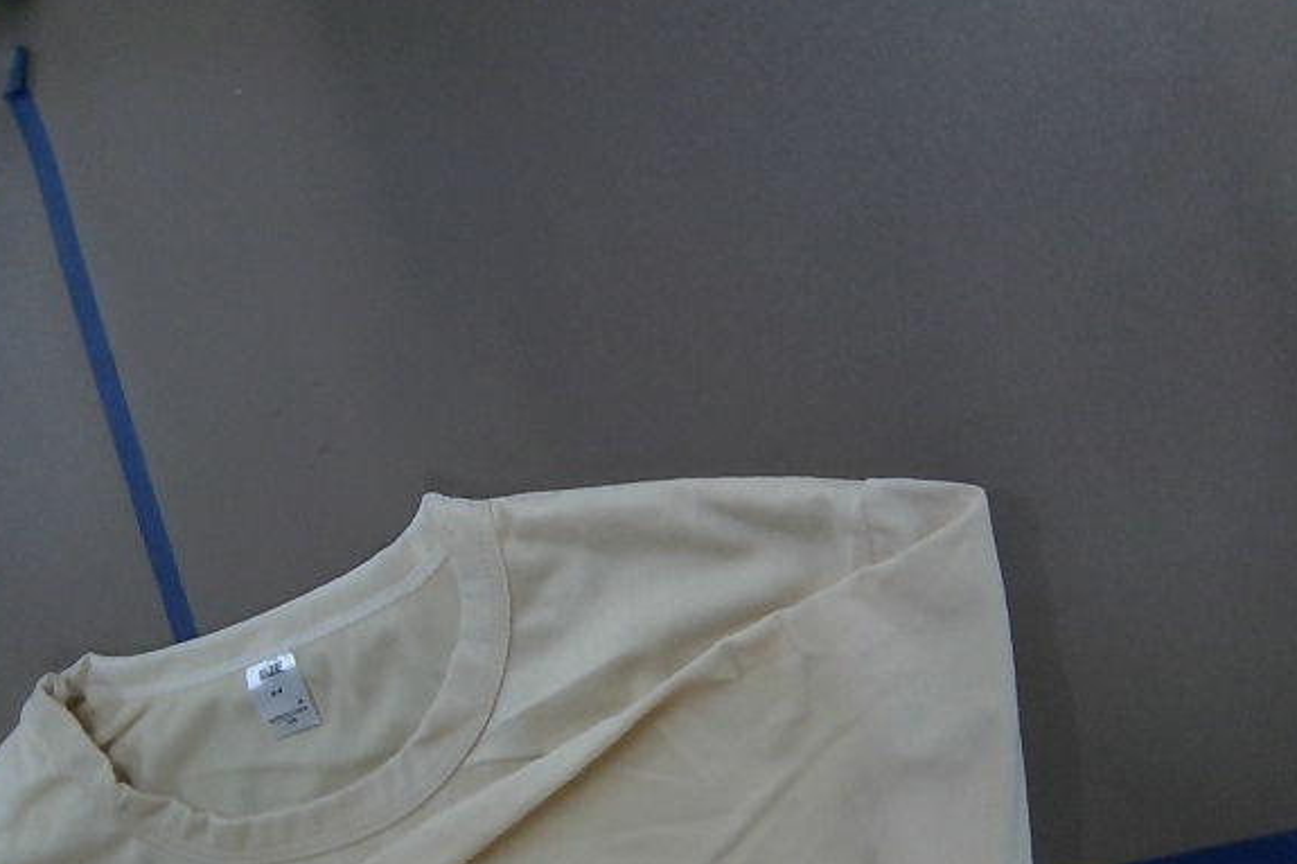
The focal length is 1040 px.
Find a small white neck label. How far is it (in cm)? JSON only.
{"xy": [274, 682], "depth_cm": 34.4}
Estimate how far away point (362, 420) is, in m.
0.33
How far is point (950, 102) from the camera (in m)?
0.28
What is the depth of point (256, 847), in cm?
35.1
